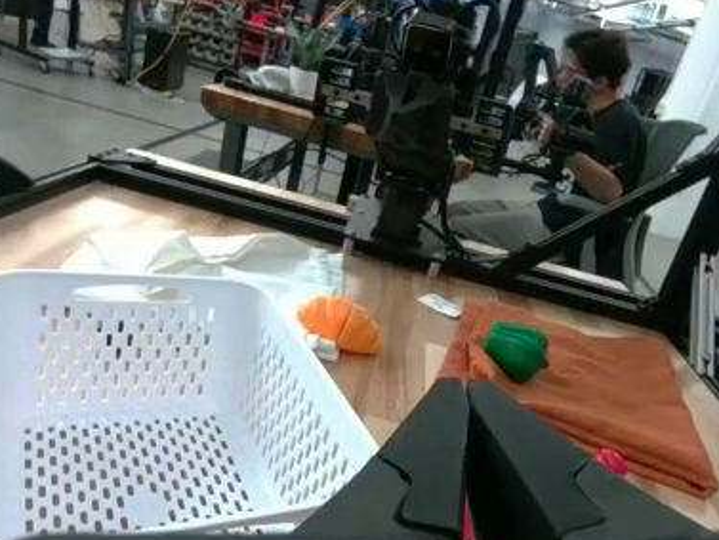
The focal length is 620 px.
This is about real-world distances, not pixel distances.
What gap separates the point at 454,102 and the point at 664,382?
1.168 ft

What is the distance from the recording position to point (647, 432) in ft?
1.536

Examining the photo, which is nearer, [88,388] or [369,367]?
[88,388]

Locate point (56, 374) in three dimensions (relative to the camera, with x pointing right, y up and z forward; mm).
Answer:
(-168, -59, 357)

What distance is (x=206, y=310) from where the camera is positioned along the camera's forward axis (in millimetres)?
381

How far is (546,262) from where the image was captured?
86.1 cm

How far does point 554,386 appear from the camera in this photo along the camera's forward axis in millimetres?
539

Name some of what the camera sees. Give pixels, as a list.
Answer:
- seated person [605,130]

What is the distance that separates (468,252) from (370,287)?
17.1 cm

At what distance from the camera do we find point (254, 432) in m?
0.367

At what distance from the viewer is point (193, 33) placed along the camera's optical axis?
4270mm

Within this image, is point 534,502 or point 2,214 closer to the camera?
point 534,502

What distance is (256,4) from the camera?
4089 millimetres

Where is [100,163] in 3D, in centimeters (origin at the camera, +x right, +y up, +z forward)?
(-30.9, 12.7, 77.9)

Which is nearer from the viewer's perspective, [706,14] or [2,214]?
[2,214]

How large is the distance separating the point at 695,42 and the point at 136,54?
3603 mm

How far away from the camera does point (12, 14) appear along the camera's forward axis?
4365mm

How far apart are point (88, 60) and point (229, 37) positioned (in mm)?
1081
